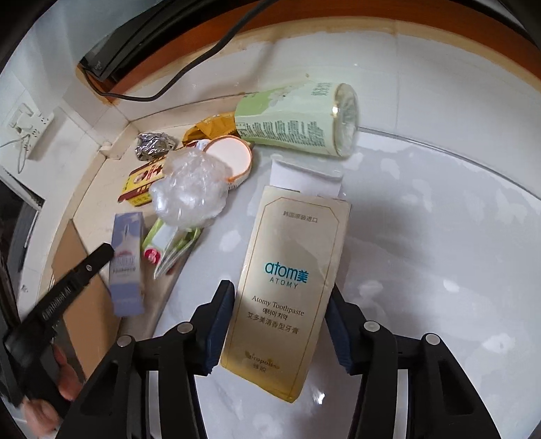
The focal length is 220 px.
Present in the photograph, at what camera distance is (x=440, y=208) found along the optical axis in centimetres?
13.3

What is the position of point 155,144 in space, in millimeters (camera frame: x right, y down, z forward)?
(-168, -112, 272)

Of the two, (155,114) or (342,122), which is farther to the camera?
(155,114)

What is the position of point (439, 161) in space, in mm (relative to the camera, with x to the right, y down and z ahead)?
(152, -55, 146)

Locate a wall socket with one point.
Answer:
[30, 121]

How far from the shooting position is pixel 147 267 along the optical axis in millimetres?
210

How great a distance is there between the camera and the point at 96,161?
478mm

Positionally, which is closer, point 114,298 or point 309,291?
point 309,291

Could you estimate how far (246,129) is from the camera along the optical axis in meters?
0.19

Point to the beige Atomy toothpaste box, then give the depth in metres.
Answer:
(288, 291), 0.098 metres

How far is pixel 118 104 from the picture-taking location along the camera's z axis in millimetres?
351

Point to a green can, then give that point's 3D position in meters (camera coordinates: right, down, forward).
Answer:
(299, 117), at (0.022, -0.078, 0.151)

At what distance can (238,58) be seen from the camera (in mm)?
174

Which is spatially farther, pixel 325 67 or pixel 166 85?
pixel 166 85

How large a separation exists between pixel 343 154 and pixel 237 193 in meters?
0.11

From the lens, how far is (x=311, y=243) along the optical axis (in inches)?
3.95

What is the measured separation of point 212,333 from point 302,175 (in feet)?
0.30

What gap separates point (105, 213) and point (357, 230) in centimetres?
42.5

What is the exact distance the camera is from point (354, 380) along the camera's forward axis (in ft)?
0.35

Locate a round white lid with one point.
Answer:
[229, 155]

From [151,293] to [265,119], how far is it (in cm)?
20.6
